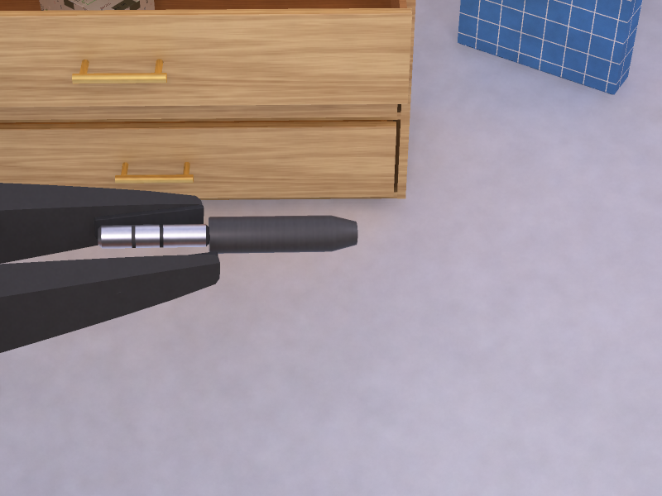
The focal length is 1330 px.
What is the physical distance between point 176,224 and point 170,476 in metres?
1.15

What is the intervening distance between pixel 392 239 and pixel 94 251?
0.39 m

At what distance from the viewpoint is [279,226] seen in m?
0.36

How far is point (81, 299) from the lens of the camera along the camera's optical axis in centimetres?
33.9

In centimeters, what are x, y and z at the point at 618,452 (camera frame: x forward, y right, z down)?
(150.2, 32.5, 23.1)

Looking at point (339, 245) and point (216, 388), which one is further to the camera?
point (216, 388)

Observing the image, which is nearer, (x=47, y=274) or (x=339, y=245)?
(x=47, y=274)

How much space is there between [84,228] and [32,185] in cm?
1.8

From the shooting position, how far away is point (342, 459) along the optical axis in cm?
149.5

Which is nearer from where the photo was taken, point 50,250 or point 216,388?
point 50,250

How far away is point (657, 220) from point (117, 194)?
4.947 ft

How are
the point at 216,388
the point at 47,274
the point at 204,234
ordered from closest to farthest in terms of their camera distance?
the point at 47,274 → the point at 204,234 → the point at 216,388

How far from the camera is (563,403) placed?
155.4cm

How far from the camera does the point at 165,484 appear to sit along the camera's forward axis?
1470 mm

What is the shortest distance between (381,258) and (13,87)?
20.73 inches

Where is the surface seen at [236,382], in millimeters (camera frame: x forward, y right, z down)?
(1578, -113, 160)

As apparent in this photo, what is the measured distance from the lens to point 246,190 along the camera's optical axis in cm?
179.1

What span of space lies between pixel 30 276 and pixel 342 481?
1.17 meters

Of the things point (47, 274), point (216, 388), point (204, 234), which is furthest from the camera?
point (216, 388)

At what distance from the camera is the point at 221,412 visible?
1.54 meters

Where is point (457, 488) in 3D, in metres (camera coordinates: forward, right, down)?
(1.465, 0.139, 0.266)

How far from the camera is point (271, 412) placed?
154.5 centimetres

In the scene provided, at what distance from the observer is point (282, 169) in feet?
5.79
